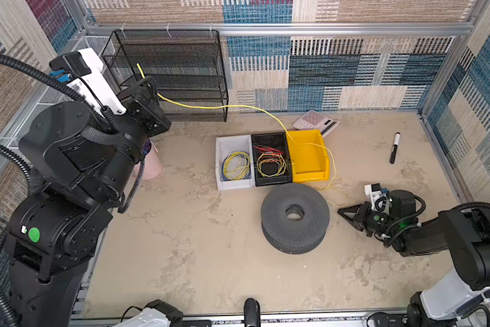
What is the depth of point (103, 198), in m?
0.371
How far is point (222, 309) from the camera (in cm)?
78.3
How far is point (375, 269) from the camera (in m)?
0.851
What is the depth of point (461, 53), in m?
1.048
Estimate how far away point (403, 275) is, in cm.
83.9
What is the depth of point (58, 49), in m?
0.849
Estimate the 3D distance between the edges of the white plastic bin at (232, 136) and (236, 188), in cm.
19.0
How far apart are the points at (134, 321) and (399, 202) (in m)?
0.640
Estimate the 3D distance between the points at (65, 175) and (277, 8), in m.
0.818
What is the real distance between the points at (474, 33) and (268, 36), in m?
0.664
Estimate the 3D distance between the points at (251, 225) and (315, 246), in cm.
20.0
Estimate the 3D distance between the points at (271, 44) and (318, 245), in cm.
67.2
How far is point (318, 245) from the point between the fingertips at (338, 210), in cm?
12.2
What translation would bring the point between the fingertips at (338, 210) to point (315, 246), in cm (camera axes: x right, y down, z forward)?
-7.9, 9.5, -4.3
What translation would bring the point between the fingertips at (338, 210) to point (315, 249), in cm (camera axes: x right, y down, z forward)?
-7.9, 10.3, -4.3
